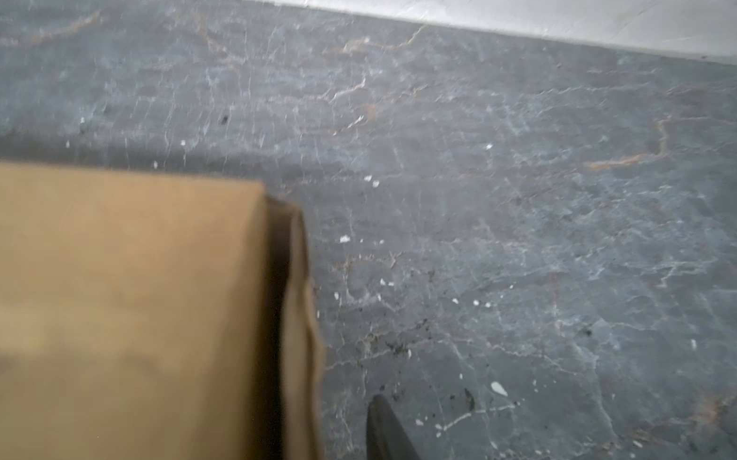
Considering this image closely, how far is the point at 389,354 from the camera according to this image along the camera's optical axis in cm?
19.0

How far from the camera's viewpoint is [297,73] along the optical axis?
29.0 centimetres

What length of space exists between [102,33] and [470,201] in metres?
0.37

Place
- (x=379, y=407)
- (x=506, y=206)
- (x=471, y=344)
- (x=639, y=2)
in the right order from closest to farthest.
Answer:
(x=379, y=407) → (x=471, y=344) → (x=506, y=206) → (x=639, y=2)

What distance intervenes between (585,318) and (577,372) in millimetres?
34

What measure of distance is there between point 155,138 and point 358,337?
21.2 centimetres

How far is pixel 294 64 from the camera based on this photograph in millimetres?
295

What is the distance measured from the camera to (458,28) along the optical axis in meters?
0.36

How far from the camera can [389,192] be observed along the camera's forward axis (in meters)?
0.24

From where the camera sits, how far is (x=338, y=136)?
262 mm

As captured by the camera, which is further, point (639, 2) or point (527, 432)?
point (639, 2)

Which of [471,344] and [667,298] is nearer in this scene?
[471,344]

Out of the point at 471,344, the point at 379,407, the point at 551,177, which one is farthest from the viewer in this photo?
the point at 551,177

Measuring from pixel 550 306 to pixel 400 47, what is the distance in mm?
259

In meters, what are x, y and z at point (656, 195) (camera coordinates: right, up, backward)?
(0.227, 0.026, -0.287)

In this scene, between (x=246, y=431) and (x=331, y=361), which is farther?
(x=331, y=361)

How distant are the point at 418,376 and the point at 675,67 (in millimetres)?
421

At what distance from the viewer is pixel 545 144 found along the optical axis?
29.6 centimetres

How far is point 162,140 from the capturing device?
0.23 metres

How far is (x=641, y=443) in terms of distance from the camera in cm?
19.5

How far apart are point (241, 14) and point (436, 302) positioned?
0.33m

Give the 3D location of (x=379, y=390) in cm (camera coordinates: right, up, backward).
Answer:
(0.5, -8.4, -18.1)

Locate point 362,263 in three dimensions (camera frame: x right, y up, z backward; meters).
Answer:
(-0.006, -0.021, -0.214)
